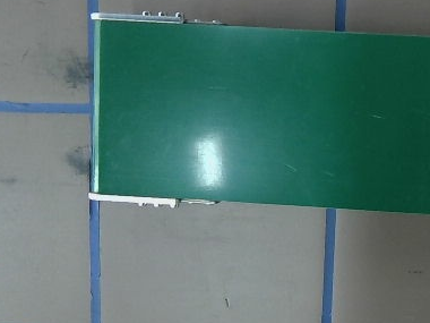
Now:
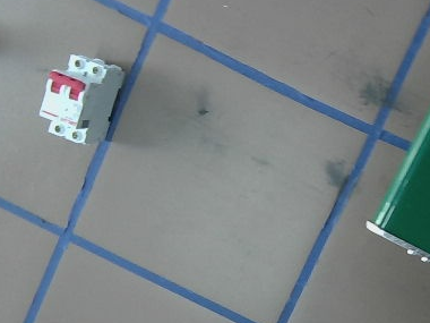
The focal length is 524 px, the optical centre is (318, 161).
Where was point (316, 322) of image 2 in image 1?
[125, 307]
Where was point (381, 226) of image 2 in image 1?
[98, 190]
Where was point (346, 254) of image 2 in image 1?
[123, 232]
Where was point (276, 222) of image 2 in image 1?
[48, 230]
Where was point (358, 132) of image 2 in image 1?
[80, 115]
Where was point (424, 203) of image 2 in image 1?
[125, 152]
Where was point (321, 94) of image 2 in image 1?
[33, 95]
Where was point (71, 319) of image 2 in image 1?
out of view
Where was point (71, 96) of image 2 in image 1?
out of view
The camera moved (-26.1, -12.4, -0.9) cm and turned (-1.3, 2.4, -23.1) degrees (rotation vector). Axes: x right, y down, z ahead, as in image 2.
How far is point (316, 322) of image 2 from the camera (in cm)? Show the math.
Same point in image 1: (125, 307)
Lens distortion: small
Without the rotation = (125, 307) rotated by (1.3, -2.4, 23.1) degrees = (61, 204)
Shift in x = 61 - 316 = -255 px
Pixels from centre = 61 - 318 = -257 px
Depth = (focal length × move right - pixels from centre × move ahead) / shift = (524 × (-26.1) - (-257) × (-0.9)) / (-255) = (-13676.4 - 231.3) / (-255) = -13907.7 / (-255) = 54.5 cm
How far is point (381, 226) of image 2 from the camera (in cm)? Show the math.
Same point in image 1: (98, 190)
Lens distortion: small
Without the rotation = (98, 190) rotated by (1.3, -2.4, 23.1) degrees = (81, 84)
Shift in x = 81 - 381 = -300 px
Pixels from centre = 81 - 318 = -237 px
Depth = (focal length × move right - pixels from centre × move ahead) / shift = (524 × (-26.1) - (-237) × (-0.9)) / (-300) = (-13676.4 - 213.3) / (-300) = -13889.7 / (-300) = 46.3 cm
